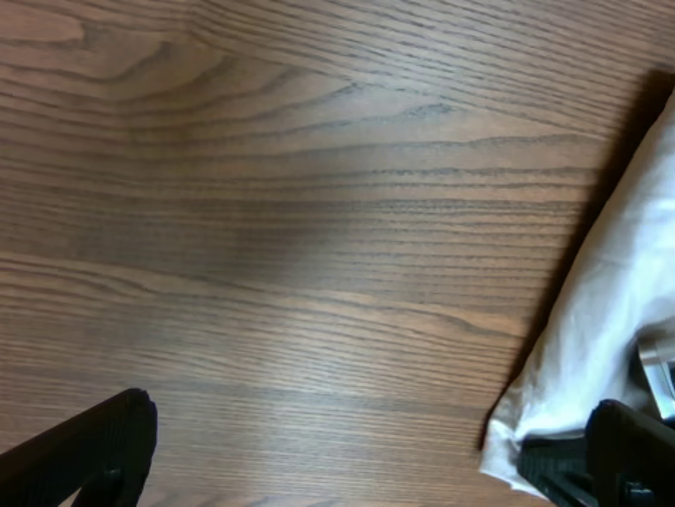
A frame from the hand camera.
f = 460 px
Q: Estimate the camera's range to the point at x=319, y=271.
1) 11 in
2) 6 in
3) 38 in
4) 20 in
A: 1
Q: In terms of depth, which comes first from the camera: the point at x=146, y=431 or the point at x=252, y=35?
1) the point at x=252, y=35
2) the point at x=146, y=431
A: 2
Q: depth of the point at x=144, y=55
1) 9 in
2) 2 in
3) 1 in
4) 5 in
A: 1
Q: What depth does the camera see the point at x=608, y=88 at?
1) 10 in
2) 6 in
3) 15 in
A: 1
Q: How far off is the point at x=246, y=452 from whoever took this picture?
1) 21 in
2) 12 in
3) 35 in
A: 2
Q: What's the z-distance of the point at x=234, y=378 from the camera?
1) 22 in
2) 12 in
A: 2
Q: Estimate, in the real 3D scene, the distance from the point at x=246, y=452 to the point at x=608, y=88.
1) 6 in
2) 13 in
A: 2
